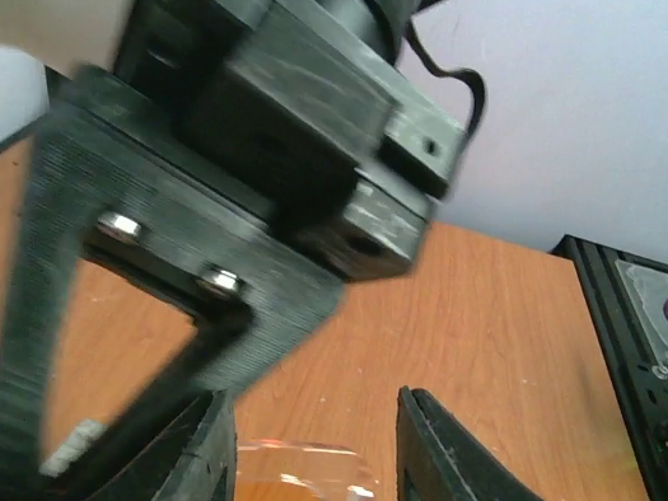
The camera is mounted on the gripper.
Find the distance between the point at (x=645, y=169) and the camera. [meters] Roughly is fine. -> Depth: 0.63 meters.
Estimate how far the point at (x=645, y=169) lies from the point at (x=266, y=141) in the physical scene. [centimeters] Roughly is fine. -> roughly 69 centimeters
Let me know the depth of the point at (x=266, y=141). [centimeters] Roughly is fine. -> It's 8 centimeters away.
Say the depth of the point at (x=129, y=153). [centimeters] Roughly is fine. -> 8 centimeters, roughly.
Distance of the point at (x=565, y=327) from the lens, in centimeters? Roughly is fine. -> The depth is 56 centimeters.
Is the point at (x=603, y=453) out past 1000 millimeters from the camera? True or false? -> false
